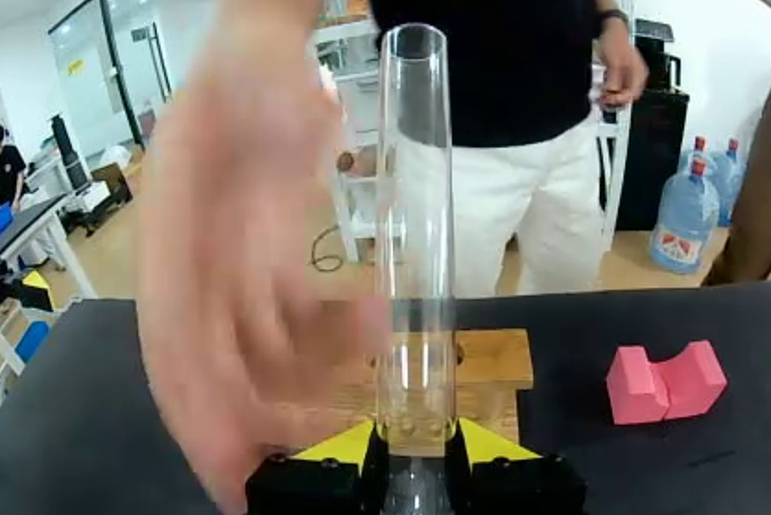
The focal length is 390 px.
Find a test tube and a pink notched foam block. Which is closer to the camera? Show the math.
Test tube: pixel (412, 244), depth ≈ 10.6 cm
Pink notched foam block: pixel (683, 386), depth ≈ 22.6 cm
Compare the depths: 10.6 < 22.6
Closer: test tube
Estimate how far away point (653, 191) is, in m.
1.572
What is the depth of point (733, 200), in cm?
155.4
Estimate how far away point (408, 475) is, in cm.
9.5
